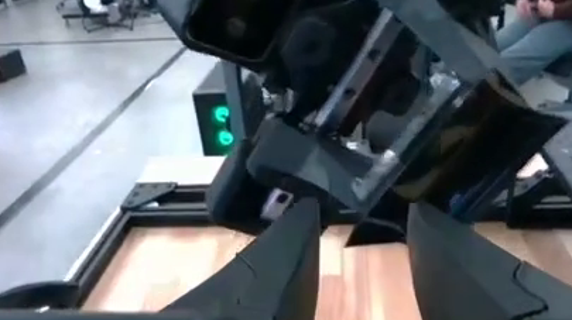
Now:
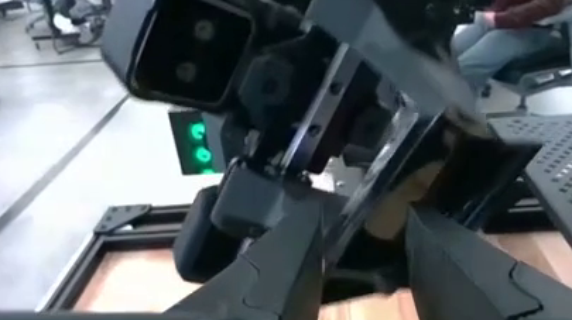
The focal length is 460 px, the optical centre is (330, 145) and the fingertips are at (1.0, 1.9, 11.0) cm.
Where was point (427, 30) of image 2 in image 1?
[468, 5]
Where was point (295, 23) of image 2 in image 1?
out of view
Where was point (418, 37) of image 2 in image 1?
[460, 11]
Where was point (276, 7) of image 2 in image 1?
out of view
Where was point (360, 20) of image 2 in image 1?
out of view
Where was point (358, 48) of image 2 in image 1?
[401, 16]
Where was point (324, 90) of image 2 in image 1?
[362, 56]
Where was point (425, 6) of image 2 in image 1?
out of view
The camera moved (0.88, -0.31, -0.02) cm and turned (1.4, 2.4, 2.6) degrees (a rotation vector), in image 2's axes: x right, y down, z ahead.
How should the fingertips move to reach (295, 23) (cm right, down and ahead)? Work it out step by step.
In image 1: out of view, so can't triangulate
Depth ≈ 19.6 cm
Right of the camera = (x − centre x) × depth ÷ focal length = (295 − 330) × 19.6 ÷ 460 = -1.5 cm
Down from the camera = (y − centre y) × depth ÷ focal length = (23 − 145) × 19.6 ÷ 460 = -5.2 cm
From the fingertips = (right, down, depth) − fingertips = (-1.5, -5.2, 19.6) − (1.0, 1.9, 11.0) = (-2.5, -7.1, 8.6) cm
Would the fingertips close on that exact spot? no
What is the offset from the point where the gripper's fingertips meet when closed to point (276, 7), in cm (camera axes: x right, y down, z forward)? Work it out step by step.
In image 1: out of view, so can't triangulate
Depth ≈ 19.5 cm
Right of the camera = (x − centre x) × depth ÷ focal length = (276 − 330) × 19.5 ÷ 460 = -2.3 cm
Down from the camera = (y − centre y) × depth ÷ focal length = (7 − 145) × 19.5 ÷ 460 = -5.8 cm
From the fingertips = (right, down, depth) − fingertips = (-2.3, -5.8, 19.5) − (1.0, 1.9, 11.0) = (-3.3, -7.7, 8.5) cm
Would the fingertips close on that exact spot? no
